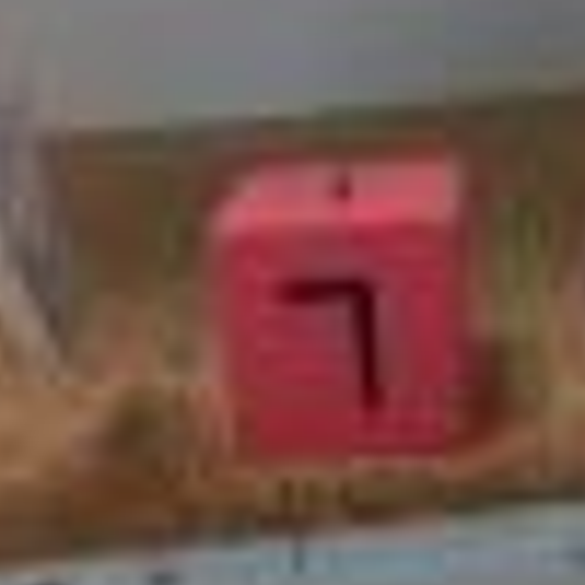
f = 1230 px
Which one is more in the foreground, the surface at (169, 345) or the surface at (333, 286)?
The surface at (333, 286).

For this image, determine the depth of the surface at (450, 76).
Approximately 0.449 meters.

Camera-to-surface at (380, 204) range?
Approximately 0.166 meters.

does the surface at (403, 438) sit closer to the lens than the surface at (181, 64) does
Yes.

The surface at (111, 52) is how far from the camera?
Approximately 0.442 meters.

Measure the surface at (403, 438) to the surface at (169, 345), straight line.
Approximately 0.070 meters.

If you stretched a string from the surface at (333, 286) straight to the surface at (181, 64), how long would it be?
Approximately 0.295 meters.

